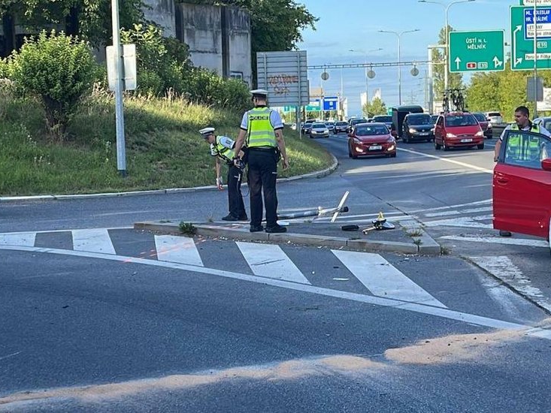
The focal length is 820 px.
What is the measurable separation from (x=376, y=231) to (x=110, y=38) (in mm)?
26709

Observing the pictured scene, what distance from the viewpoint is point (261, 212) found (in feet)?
38.7

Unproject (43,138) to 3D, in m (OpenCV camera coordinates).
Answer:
(-6.92, -2.03, 24.62)

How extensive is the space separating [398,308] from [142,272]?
3425 mm

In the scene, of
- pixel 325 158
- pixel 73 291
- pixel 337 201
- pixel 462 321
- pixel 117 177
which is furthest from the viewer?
pixel 325 158

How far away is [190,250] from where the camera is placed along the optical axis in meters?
11.1

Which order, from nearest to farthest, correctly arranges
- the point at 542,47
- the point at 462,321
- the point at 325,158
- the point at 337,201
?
the point at 462,321
the point at 337,201
the point at 325,158
the point at 542,47

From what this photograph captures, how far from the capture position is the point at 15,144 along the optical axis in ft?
76.6

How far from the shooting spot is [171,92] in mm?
31881

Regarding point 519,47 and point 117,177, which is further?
point 519,47

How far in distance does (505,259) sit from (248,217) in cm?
555

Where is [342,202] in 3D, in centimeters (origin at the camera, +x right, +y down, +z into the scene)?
(106, -7, 1300)

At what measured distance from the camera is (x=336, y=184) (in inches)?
910

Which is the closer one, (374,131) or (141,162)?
(141,162)

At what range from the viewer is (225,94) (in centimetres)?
3594

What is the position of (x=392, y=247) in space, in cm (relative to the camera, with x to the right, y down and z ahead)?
(151, 53, 1055)

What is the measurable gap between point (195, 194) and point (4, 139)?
645 cm

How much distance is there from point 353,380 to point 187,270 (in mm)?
4437

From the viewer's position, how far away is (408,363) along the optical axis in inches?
236

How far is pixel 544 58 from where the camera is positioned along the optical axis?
143ft

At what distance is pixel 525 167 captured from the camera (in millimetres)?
10002

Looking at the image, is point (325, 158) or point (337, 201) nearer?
point (337, 201)

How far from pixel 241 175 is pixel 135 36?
21.6m
